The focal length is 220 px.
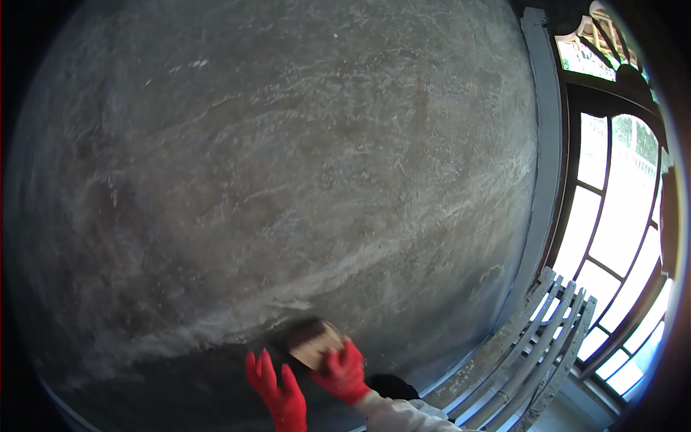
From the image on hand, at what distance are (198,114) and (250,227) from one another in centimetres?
17.1

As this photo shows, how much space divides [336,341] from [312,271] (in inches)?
6.44

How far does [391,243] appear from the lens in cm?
41.5

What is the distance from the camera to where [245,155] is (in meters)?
0.26

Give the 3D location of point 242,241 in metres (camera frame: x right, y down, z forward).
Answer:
(-0.140, 0.027, 0.295)

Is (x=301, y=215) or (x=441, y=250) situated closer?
(x=301, y=215)

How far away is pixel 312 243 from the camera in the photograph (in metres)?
0.34

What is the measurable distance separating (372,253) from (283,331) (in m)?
0.23

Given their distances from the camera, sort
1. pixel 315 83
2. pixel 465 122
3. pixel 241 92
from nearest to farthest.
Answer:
1. pixel 241 92
2. pixel 315 83
3. pixel 465 122

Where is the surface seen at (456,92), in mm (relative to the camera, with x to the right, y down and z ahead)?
(240, -267, 349)

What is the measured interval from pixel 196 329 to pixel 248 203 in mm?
262

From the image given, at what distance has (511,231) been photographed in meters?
0.69

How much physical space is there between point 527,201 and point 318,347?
3.154 ft

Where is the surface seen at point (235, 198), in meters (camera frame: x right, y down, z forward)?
(-0.138, -0.032, 0.270)

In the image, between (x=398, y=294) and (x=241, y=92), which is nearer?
(x=241, y=92)

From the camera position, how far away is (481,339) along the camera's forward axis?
1225 millimetres

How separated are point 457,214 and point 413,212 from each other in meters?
0.15

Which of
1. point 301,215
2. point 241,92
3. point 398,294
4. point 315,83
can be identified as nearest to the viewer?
point 241,92

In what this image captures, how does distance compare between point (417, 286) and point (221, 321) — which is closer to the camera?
point (221, 321)

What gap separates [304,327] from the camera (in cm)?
39.2

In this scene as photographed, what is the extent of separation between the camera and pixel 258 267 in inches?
12.54

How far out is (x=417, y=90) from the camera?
1.035 ft

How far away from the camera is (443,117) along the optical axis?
358 mm
